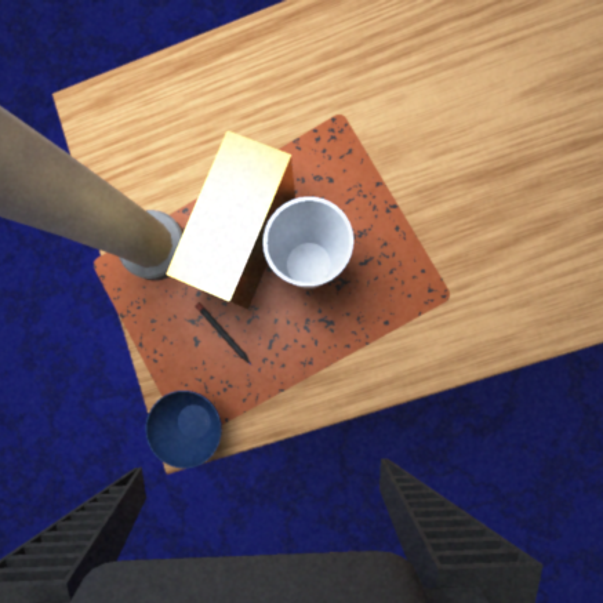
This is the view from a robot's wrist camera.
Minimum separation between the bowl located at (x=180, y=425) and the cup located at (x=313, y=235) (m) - 0.170 meters
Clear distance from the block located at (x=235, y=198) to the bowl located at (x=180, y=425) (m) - 0.116 meters
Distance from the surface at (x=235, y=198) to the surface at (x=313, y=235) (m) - 0.111 meters
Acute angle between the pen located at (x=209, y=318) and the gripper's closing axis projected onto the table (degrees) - 50°
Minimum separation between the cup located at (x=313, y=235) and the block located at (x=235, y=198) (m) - 0.007 meters
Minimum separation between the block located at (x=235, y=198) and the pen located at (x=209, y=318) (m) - 0.016 meters
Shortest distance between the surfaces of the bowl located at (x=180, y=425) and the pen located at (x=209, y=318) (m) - 0.065 meters
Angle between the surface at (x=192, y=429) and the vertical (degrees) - 89°
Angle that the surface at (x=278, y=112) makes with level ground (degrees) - 0°
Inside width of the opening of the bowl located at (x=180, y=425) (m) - 0.090 meters
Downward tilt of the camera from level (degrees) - 84°
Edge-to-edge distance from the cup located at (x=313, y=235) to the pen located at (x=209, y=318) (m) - 0.105 meters
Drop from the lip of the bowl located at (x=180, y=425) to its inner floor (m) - 0.038 meters
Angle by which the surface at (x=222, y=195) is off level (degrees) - 0°
